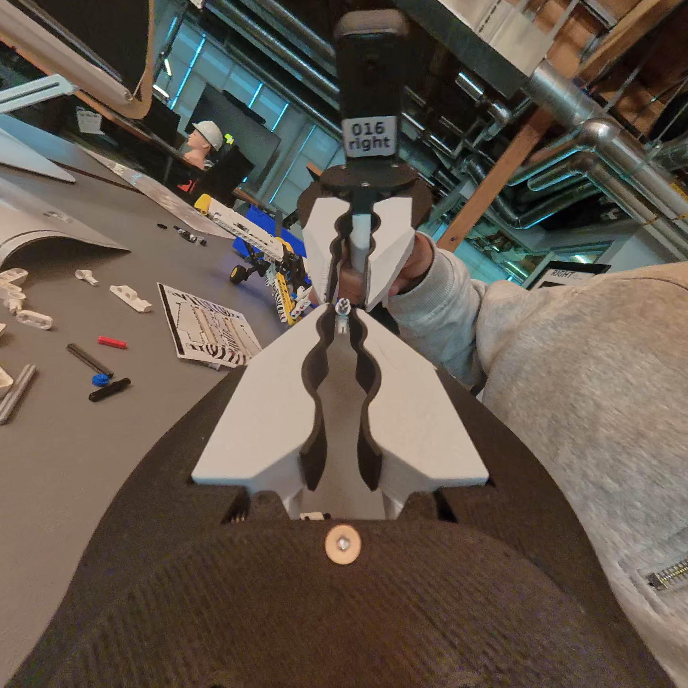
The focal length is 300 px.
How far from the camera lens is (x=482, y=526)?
0.06 metres

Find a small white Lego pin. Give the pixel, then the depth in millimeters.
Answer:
[341, 322], 138 millimeters

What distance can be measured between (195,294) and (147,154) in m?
2.62

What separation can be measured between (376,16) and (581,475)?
0.32 meters

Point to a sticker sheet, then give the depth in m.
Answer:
(207, 327), 0.307 m

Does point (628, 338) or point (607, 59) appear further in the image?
point (607, 59)

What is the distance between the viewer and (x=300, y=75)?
4.72m

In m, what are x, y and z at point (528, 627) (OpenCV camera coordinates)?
(0.026, 0.039, 0.042)

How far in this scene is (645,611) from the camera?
0.16 m

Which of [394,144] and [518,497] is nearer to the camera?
[518,497]

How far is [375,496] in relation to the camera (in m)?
0.25

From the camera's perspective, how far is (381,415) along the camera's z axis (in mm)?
79

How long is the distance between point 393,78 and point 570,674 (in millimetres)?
259

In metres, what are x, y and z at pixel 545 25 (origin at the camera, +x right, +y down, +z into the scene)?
(1.679, -2.641, 2.424)

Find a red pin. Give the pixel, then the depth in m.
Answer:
[112,342], 0.207 m

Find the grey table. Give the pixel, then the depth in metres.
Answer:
(106, 447), 0.151 metres

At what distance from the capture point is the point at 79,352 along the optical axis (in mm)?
184

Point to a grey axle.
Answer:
[13, 394]

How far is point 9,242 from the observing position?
0.643 feet

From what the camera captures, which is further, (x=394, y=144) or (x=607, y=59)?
(x=607, y=59)

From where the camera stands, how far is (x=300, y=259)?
1.564 feet

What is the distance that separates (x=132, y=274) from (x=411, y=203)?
288mm
